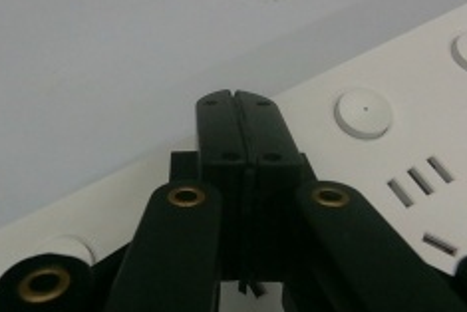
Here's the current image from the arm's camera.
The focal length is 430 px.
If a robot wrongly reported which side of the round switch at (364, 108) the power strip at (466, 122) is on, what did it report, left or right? Left.
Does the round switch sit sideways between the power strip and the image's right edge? No.
